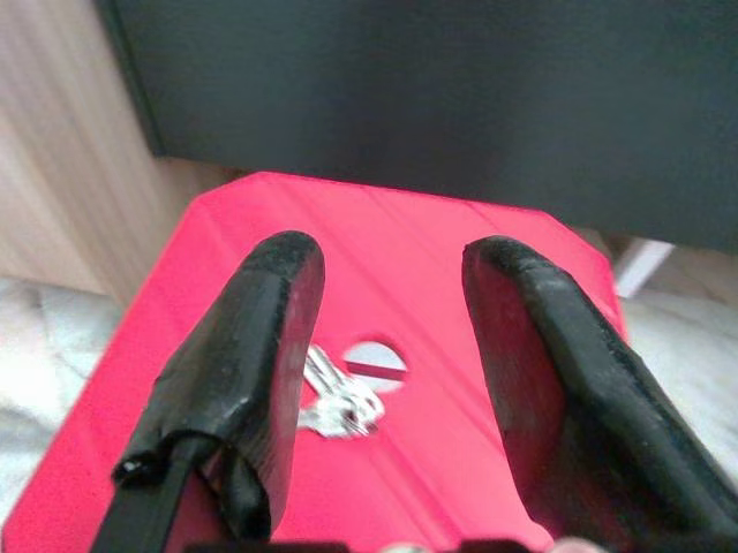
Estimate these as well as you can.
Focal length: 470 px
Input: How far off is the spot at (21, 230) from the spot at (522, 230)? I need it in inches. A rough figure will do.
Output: 20 inches
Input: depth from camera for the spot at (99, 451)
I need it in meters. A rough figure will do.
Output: 0.19 meters
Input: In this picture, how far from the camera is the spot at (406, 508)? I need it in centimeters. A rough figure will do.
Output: 17 centimeters
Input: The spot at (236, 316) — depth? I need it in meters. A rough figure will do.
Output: 0.06 meters
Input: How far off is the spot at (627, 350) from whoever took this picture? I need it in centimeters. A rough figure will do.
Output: 6 centimeters
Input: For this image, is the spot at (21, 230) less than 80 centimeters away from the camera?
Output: yes
